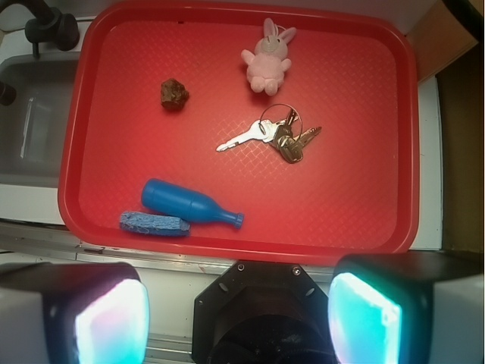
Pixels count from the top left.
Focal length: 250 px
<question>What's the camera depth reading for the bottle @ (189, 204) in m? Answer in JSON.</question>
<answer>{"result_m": 0.268}</answer>
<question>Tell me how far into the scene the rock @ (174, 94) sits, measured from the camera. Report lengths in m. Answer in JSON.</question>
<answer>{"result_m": 0.275}</answer>
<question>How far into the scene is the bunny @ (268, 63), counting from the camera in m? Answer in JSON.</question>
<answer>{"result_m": 0.277}</answer>
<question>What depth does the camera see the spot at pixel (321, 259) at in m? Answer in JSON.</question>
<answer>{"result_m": 0.272}</answer>
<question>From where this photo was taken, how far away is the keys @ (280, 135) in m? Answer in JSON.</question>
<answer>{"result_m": 0.294}</answer>
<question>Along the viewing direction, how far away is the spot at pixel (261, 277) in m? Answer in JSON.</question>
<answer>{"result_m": 0.270}</answer>
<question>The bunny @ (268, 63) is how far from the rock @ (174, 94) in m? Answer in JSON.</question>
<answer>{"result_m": 0.110}</answer>
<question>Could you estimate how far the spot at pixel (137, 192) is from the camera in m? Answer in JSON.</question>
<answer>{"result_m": 0.301}</answer>
